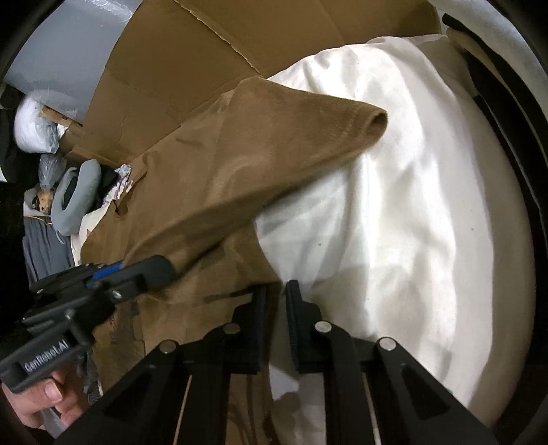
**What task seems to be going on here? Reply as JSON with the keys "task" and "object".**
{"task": "folding or handling clothing", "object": "brown garment"}

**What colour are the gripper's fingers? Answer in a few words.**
Black

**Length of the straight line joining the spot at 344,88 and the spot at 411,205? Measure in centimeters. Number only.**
10

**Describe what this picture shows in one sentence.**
A black gripper is over a brown garment lying on white fabric, with a hand at the lower left and assorted items in the background.

